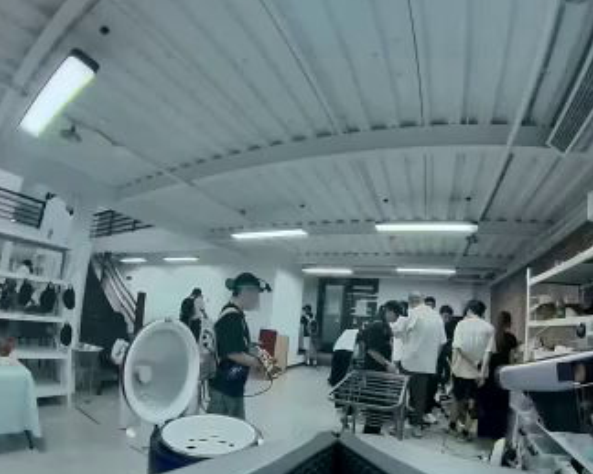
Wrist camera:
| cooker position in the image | <204, 441> |
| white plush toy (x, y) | No white plush toy in view. |
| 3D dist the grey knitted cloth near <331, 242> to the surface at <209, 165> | No grey knitted cloth in view. |
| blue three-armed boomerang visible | No. |
